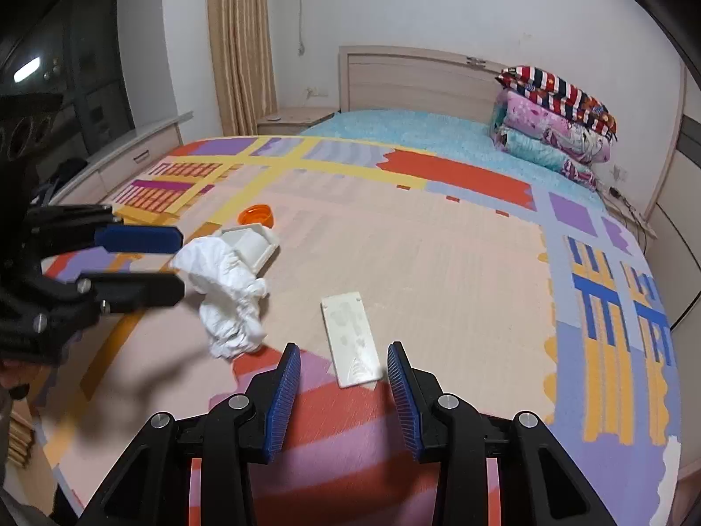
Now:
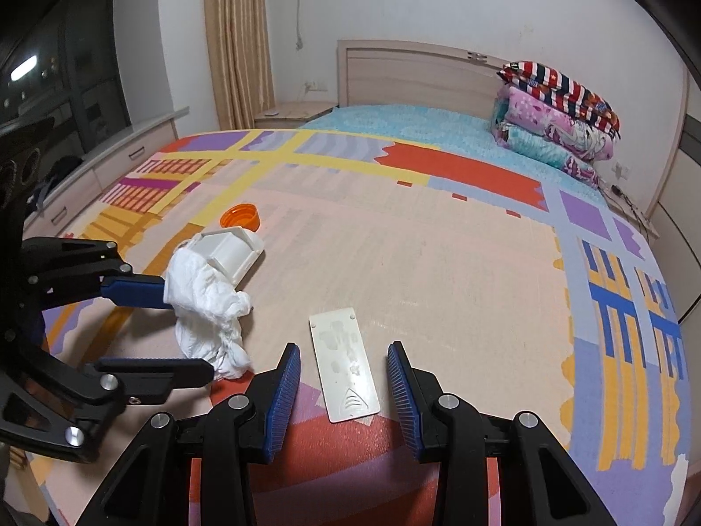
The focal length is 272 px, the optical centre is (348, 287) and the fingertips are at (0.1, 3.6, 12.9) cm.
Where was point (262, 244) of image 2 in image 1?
[277, 240]
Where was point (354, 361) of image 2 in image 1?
[360, 335]
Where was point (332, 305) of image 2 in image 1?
[341, 290]
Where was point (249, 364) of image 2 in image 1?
[266, 340]
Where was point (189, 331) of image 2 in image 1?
[213, 310]
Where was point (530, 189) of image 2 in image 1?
[520, 191]
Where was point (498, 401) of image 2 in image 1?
[484, 374]
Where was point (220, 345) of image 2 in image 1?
[240, 321]
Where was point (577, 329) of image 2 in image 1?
[559, 314]
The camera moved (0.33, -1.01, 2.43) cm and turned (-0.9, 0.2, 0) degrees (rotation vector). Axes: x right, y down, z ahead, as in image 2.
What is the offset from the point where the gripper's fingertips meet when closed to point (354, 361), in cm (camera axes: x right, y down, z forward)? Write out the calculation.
Match in image 1: (360, 335)
Lens distortion: small
Corrected for the turn = (360, 335) rotated by (0.9, -0.2, 0) degrees = (359, 331)
Disparity in y = 331 - 361 = -30 px
Pixels from centre = 331 - 287 = 44 px
Depth = (focal length * move down - pixels from centre * move ahead) / disparity = (272 * (-1.01) - 44 * 2.43) / (-30) = (-274.72 - 106.92) / (-30) = -381.64 / (-30) = 12.7 cm
Right of the camera = (x - centre x) * depth / focal length = (354 - 348) * 12.7 / 272 = 0.3 cm
Down from the camera = (y - centre y) * depth / focal length = (361 - 287) * 12.7 / 272 = 3.5 cm
From the fingertips = (right, down, depth) - fingertips = (0.3, 3.5, 12.7) - (0.1, 3.6, 12.9) = (0.2, -0.1, -0.2) cm
Is that point where the fingertips would close? yes
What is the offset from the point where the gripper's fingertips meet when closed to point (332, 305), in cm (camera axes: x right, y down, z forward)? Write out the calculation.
Match in image 1: (341, 290)
Lens distortion: small
Corrected for the turn = (341, 290) rotated by (0.9, -0.2, 0) degrees = (340, 286)
Disparity in y = 286 - 305 = -19 px
Pixels from centre = 286 - 287 = -1 px
Depth = (focal length * move down - pixels from centre * move ahead) / disparity = (272 * (-1.01) - (-1) * 2.43) / (-19) = (-274.72 - (-2.43)) / (-19) = -272.29 / (-19) = 14.3 cm
Right of the camera = (x - centre x) * depth / focal length = (332 - 348) * 14.3 / 272 = -0.8 cm
Down from the camera = (y - centre y) * depth / focal length = (305 - 287) * 14.3 / 272 = 0.9 cm
From the fingertips = (right, down, depth) - fingertips = (-0.8, 0.9, 14.3) - (0.1, 3.6, 12.9) = (-0.9, -2.7, 1.4) cm
Is that point where the fingertips would close? no
